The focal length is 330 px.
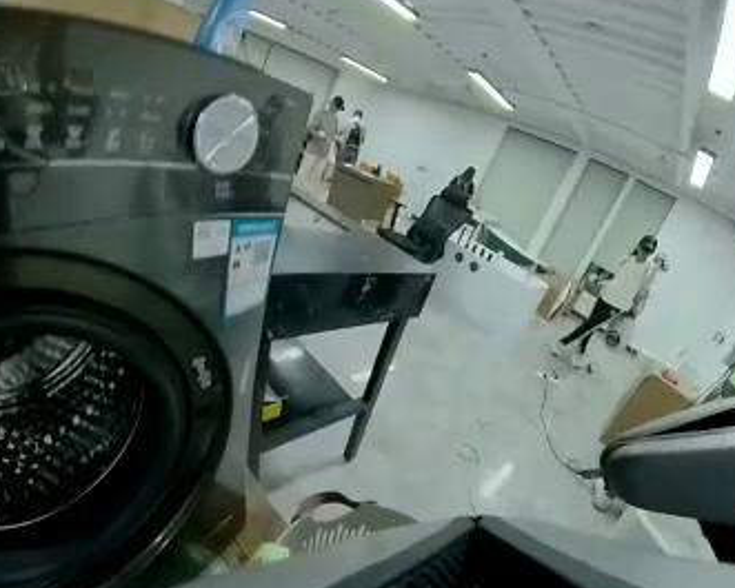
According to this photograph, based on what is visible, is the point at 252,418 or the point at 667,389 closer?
the point at 252,418

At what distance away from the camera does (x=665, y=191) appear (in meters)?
3.49

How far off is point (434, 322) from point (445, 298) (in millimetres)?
573

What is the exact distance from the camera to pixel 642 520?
2.455ft

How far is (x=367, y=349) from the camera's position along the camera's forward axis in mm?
2180

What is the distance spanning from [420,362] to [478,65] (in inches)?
156.33

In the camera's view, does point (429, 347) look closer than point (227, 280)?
No

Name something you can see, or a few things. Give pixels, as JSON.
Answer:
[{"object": "washing machine", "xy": [16, 440]}]

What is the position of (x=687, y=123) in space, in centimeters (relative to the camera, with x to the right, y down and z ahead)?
(264.4, -173.2, 200.7)

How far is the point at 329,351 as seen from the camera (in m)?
2.05

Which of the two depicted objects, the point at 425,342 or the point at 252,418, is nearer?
the point at 252,418

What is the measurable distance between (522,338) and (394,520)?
9.785ft

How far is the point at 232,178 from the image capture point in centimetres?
31.0

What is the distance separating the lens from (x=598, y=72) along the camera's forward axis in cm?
250.8

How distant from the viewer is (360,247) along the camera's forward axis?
0.92 metres

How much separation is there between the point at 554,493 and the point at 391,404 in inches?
38.62

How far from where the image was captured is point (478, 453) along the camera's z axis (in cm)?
148.8

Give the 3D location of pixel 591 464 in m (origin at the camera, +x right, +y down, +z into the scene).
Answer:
(1.330, 1.042, 1.544)
